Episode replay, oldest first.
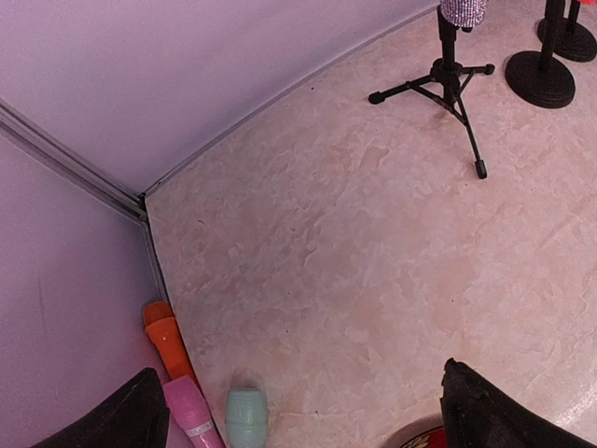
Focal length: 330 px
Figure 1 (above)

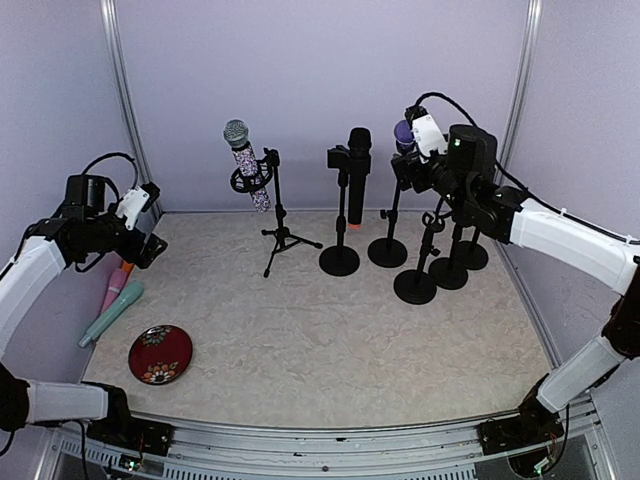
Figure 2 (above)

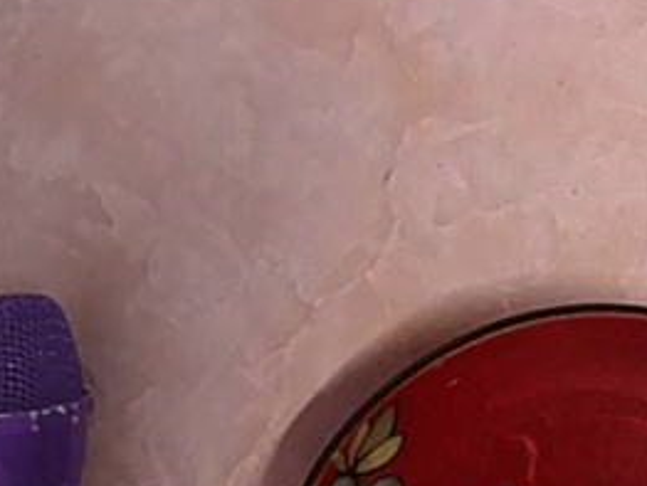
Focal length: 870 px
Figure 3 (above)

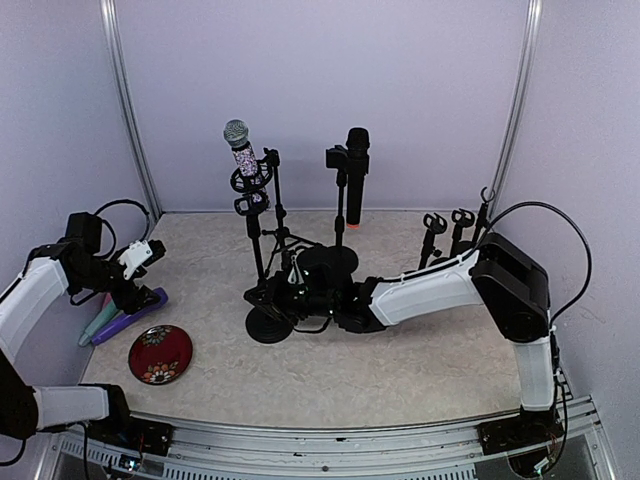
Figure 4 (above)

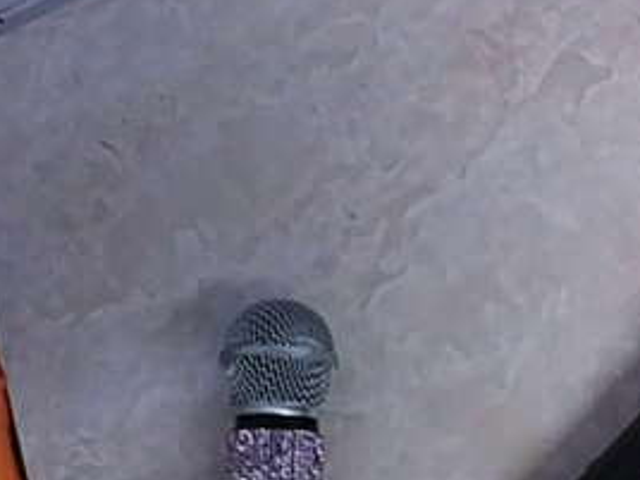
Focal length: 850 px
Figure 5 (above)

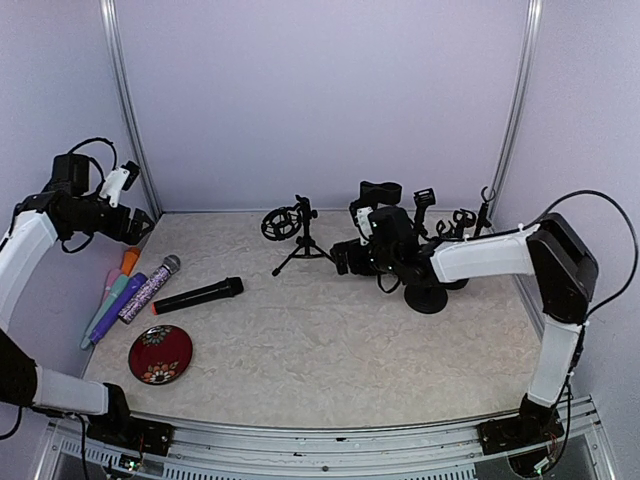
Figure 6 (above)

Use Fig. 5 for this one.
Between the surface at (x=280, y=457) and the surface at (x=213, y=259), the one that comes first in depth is the surface at (x=280, y=457).
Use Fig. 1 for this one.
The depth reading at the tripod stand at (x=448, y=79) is 12.8 inches.
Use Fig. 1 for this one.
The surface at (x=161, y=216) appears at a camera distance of 19.3 inches.
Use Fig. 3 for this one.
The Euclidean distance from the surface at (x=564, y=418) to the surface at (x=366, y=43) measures 4.6 inches.
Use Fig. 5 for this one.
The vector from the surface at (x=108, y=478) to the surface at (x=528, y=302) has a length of 8.4 inches.
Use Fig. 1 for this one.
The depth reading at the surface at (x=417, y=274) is 12.8 inches.
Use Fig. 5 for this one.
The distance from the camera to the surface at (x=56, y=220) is 17.5 inches.
